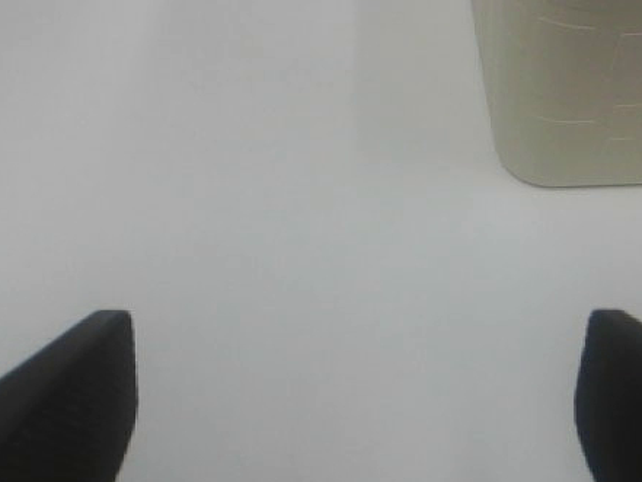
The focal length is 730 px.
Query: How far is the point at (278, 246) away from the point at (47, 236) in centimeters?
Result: I'd say 12.2 cm.
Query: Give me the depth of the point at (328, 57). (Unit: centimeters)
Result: The camera is 45.6 cm from the point at (328, 57).
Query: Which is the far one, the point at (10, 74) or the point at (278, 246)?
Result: The farther one is the point at (10, 74).
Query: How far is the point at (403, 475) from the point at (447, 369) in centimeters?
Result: Roughly 5.0 cm in a straight line.
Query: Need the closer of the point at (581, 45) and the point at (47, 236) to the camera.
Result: It's the point at (581, 45).
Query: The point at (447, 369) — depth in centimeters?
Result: The point at (447, 369) sits about 33.1 cm away.
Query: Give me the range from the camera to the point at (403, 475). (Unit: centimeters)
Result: Estimated at 30.7 cm.
